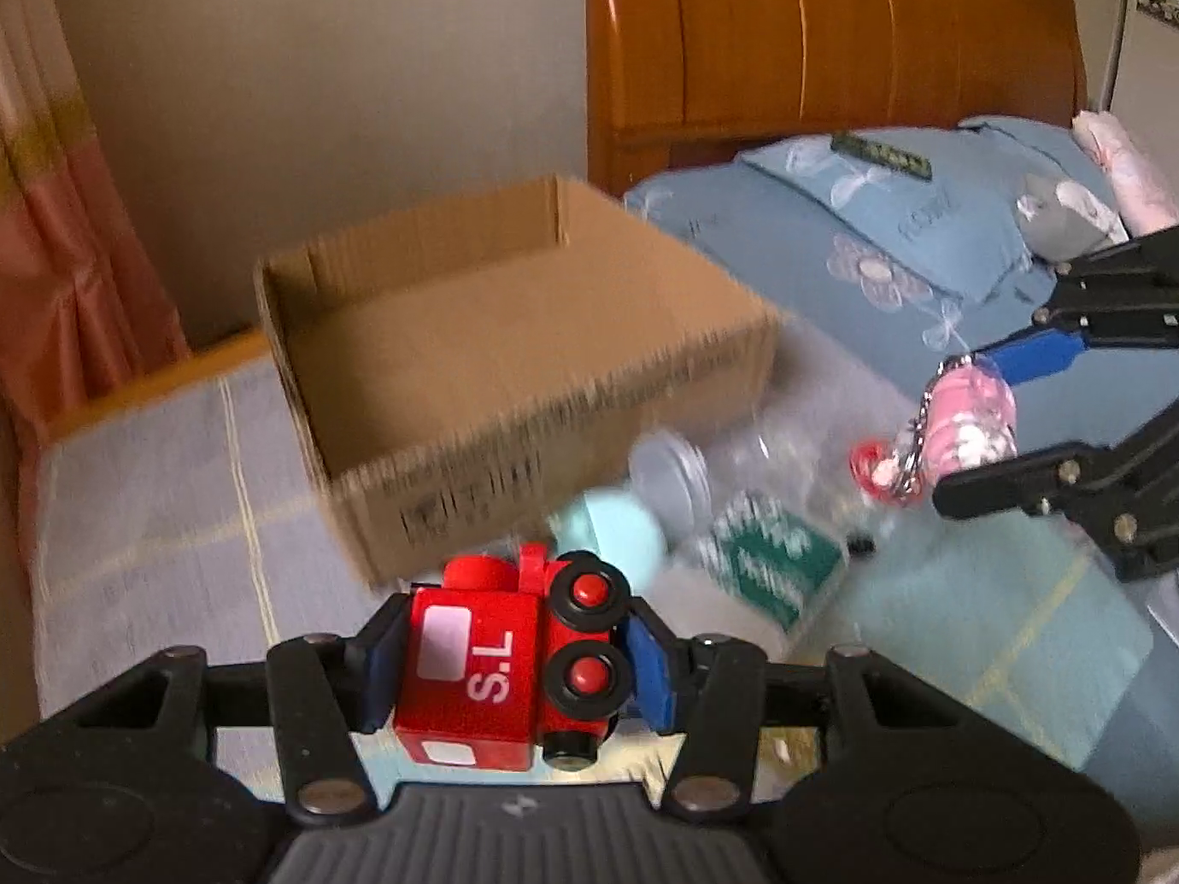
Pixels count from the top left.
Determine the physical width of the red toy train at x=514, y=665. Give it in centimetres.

Around 4.6 cm across.

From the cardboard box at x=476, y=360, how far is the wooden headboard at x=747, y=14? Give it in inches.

~31.6 in

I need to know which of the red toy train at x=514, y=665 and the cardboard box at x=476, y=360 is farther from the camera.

Farther: the cardboard box

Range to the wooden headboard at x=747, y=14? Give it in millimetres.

Depth: 755 mm.

